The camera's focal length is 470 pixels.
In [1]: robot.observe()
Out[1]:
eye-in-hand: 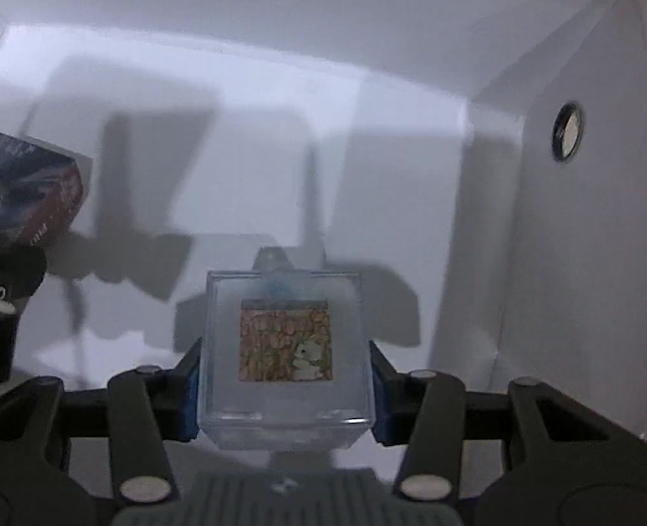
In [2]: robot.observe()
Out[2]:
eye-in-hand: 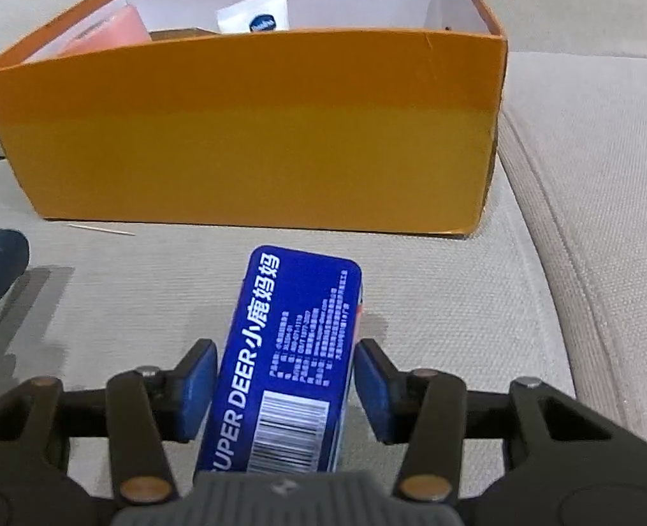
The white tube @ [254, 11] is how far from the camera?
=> Looking through the camera, the white tube @ [254, 11] is about 23.3 cm away.
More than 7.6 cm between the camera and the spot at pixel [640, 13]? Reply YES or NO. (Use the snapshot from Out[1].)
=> YES
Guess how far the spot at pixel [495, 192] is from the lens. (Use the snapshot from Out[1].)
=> Measured from the camera, the spot at pixel [495, 192] is 19.5 cm away.
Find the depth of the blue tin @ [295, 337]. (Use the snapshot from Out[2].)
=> Relative to the camera, the blue tin @ [295, 337] sits at a depth of 12.9 cm.
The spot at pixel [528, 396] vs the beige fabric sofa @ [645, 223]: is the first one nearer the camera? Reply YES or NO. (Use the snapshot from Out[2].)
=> YES
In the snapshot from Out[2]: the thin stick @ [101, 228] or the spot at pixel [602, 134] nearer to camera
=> Comparing the thin stick @ [101, 228] and the spot at pixel [602, 134], the smaller distance from the camera belongs to the thin stick @ [101, 228].
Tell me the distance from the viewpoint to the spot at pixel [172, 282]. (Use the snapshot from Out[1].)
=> The image puts the spot at pixel [172, 282] at a depth of 18.7 cm.
